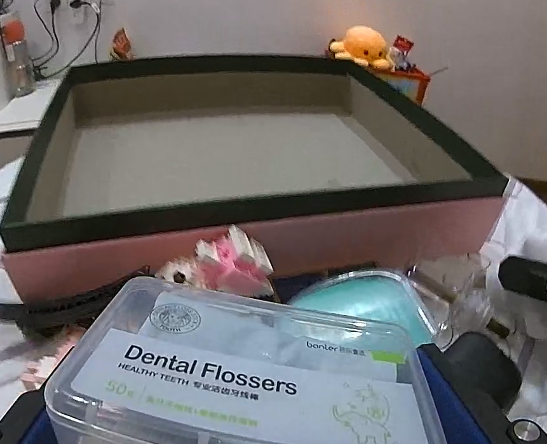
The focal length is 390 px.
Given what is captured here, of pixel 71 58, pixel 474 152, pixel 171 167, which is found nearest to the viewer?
pixel 474 152

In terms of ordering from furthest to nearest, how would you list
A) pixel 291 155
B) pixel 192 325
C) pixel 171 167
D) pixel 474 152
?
pixel 291 155, pixel 171 167, pixel 474 152, pixel 192 325

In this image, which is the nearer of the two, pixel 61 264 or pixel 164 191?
pixel 61 264

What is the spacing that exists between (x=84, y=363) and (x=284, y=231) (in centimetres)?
11.6

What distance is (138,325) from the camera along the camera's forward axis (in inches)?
3.79

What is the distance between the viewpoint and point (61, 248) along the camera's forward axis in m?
0.149

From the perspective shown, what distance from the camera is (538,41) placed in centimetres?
136.2

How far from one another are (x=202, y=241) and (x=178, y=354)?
0.069m

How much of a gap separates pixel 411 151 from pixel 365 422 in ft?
0.887

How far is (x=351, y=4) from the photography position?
4.022 ft

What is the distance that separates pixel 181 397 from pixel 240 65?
33.9cm

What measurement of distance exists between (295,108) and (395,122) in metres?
0.111

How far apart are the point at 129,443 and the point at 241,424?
2.5 cm

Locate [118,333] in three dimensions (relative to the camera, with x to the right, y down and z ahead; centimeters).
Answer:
(-3.9, 2.8, 9.1)

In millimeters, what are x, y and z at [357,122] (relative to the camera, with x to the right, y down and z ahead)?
(86, -102, 386)

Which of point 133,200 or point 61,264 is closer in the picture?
point 61,264

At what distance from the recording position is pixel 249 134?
337 mm

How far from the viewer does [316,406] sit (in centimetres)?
8.0

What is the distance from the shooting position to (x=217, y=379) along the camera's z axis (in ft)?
0.274

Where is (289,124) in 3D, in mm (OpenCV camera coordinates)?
(15, -92, 361)

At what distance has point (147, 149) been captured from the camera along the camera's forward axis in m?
0.300

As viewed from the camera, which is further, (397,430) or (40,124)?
(40,124)

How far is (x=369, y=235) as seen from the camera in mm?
201
